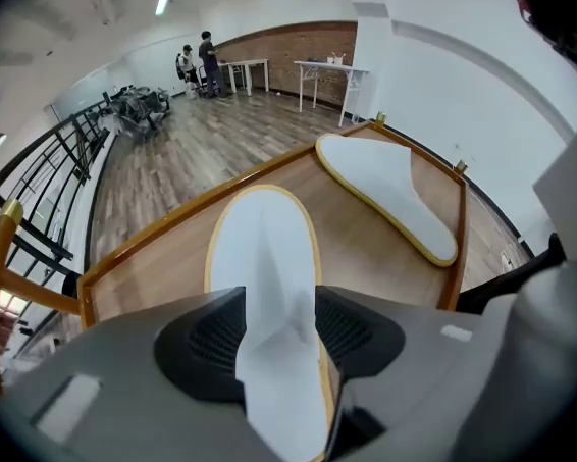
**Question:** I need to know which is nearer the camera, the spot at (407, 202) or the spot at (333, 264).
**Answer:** the spot at (333, 264)

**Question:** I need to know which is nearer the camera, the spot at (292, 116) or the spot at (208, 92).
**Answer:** the spot at (292, 116)

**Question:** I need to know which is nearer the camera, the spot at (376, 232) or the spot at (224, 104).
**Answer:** the spot at (376, 232)

